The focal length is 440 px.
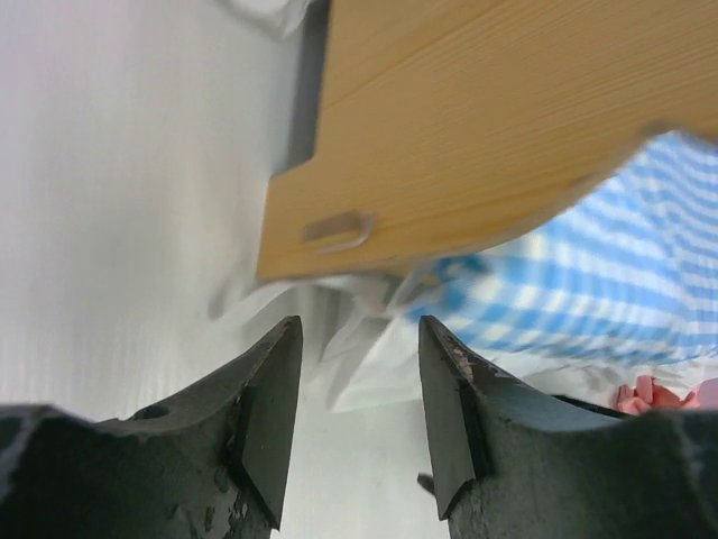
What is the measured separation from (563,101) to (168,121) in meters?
0.19

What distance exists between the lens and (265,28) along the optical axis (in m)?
0.27

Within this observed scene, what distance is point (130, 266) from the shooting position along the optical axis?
7.96 inches

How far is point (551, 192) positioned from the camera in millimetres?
127

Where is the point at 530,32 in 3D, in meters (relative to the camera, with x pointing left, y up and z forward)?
(-0.054, 0.078, 0.143)

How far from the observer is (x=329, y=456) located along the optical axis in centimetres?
26.7

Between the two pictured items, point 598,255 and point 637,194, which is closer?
point 598,255

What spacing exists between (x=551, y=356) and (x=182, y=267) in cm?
19.4

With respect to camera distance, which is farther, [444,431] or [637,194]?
[637,194]

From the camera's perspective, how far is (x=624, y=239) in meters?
0.24

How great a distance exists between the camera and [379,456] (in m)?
0.29

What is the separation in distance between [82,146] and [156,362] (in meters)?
0.10

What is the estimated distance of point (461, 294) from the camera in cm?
17.0

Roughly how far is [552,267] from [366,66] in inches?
4.94

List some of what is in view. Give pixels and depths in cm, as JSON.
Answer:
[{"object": "pet bed", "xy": [572, 275], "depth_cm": 18.6}]

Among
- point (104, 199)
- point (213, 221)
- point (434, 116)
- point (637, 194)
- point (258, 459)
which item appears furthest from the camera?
point (637, 194)

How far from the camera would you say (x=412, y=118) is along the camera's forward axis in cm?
17.7

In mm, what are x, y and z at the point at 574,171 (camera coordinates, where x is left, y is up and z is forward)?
(-59, 27, 123)
